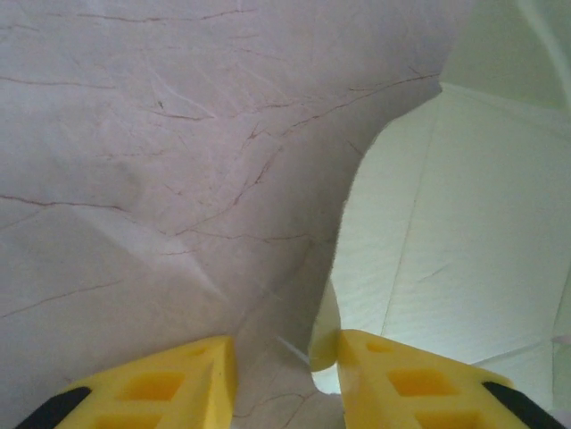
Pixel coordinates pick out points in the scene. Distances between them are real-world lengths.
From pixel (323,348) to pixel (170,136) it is 2.9 inches.
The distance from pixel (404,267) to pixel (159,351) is 3.3 inches.
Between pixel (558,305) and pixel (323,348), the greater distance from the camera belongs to pixel (558,305).
